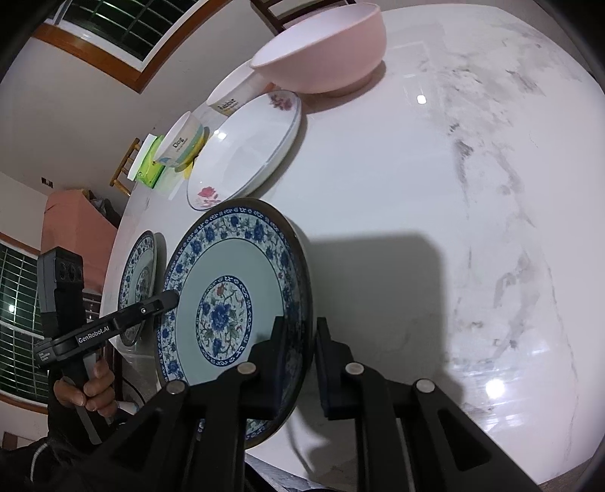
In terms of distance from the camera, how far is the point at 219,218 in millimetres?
195

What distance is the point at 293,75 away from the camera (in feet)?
0.515

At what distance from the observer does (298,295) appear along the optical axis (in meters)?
0.118

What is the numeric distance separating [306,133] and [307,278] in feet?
0.555

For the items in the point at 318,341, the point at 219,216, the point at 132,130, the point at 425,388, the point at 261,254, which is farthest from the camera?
the point at 132,130

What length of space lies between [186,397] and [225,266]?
13.4 centimetres

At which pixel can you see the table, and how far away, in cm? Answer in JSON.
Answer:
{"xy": [453, 227], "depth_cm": 11.4}

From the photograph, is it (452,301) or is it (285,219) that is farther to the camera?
(285,219)

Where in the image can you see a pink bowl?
(324, 53)

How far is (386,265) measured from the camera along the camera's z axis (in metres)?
0.133

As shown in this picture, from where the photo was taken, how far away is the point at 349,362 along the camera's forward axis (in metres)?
0.085

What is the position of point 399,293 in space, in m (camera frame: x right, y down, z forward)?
(0.058, 0.018, 0.124)

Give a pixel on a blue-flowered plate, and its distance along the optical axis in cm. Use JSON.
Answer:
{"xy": [234, 303], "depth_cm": 16.9}

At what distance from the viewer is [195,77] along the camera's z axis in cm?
85.1

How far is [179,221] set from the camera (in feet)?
1.035

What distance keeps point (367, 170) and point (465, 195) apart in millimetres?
75

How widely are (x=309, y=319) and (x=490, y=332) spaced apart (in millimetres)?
99

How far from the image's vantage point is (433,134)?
0.135 metres

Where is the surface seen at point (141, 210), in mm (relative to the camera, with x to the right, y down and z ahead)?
(-413, -135, 501)
